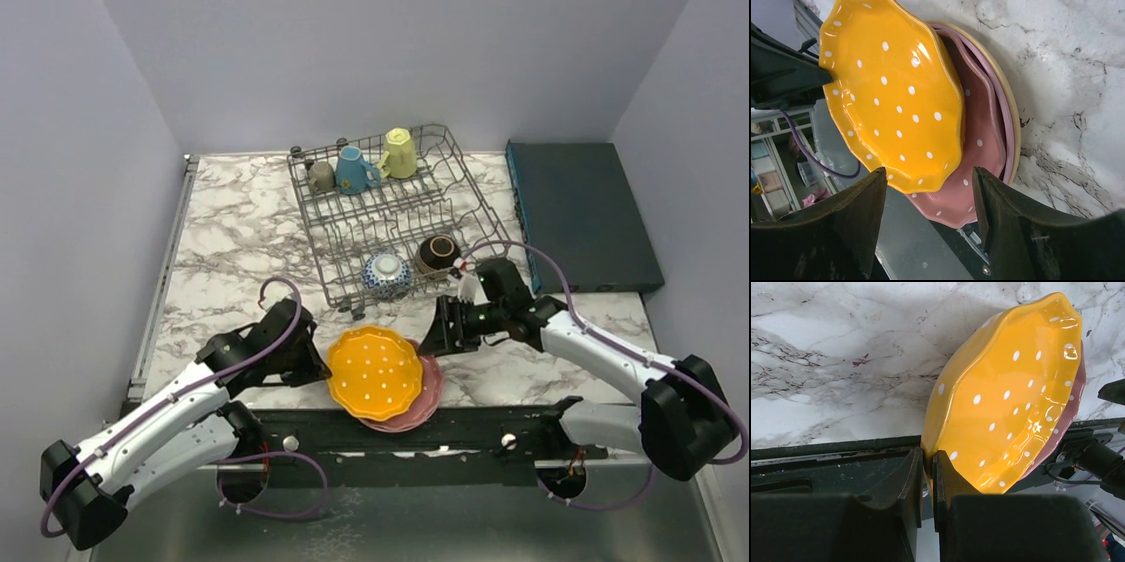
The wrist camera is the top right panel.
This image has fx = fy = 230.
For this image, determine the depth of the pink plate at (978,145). Estimated at 19.1 cm.
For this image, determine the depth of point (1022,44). Estimated at 17.2 cm.
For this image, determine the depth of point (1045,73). Estimated at 16.6 cm.
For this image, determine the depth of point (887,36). Estimated at 19.9 cm.
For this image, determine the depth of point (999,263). Estimated at 8.7 cm.
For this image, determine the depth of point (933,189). Estimated at 22.4 cm.
